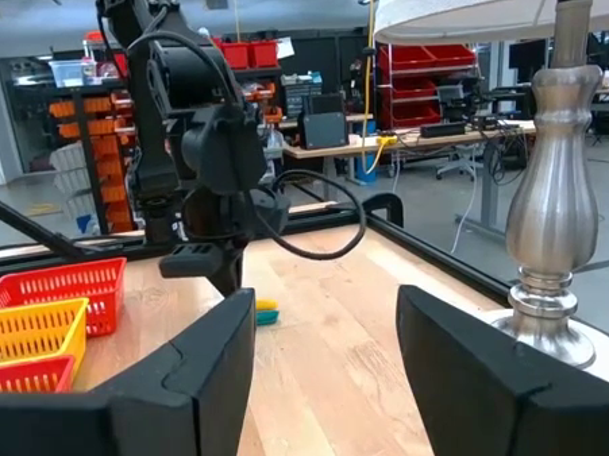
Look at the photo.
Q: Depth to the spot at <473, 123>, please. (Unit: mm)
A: 2662 mm
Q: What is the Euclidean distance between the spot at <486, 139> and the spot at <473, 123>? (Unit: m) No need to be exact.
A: 0.15 m
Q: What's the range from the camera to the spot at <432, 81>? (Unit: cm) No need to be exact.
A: 464 cm
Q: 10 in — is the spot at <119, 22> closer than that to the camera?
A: no
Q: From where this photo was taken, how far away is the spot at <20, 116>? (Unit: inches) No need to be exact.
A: 190 in
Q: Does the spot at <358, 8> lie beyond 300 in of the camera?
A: no
